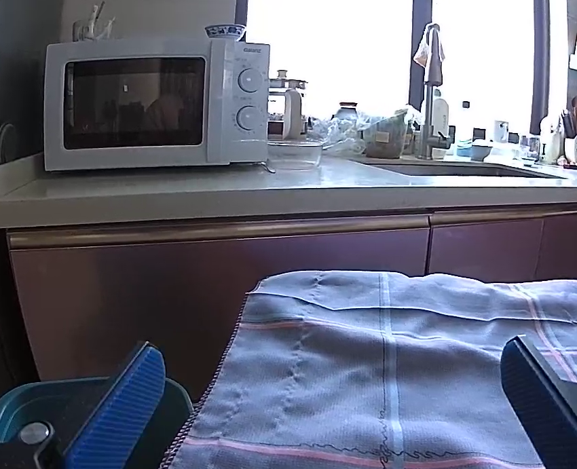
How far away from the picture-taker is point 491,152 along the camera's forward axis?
140.4cm

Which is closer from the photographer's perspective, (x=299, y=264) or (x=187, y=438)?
(x=187, y=438)

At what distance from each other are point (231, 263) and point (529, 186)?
0.658m

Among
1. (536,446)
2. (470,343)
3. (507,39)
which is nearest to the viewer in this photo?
(536,446)

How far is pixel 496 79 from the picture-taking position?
5.125 ft

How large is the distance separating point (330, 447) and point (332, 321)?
0.151 m

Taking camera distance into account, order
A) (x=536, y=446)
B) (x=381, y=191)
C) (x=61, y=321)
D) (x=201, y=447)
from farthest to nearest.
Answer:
(x=381, y=191) > (x=61, y=321) > (x=201, y=447) > (x=536, y=446)

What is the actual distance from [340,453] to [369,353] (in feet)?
0.365

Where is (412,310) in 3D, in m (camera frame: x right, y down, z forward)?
(0.120, 0.075, 0.393)

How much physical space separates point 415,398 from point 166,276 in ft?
1.434

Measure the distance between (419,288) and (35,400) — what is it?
411 millimetres

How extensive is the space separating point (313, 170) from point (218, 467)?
2.251 ft

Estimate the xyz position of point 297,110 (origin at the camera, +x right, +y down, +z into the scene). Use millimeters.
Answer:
(20, -314, 1033)

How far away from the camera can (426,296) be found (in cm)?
41.5

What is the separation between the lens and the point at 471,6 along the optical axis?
56.35 inches

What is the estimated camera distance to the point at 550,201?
83.6 centimetres

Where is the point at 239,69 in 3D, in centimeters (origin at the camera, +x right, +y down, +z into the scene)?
(-10.0, -31.9, 76.7)

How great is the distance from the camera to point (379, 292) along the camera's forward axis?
42.8cm

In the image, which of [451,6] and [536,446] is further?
[451,6]

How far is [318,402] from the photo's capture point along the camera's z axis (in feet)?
0.891

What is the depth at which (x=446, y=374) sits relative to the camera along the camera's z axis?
11.79 inches

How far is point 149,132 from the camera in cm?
74.4
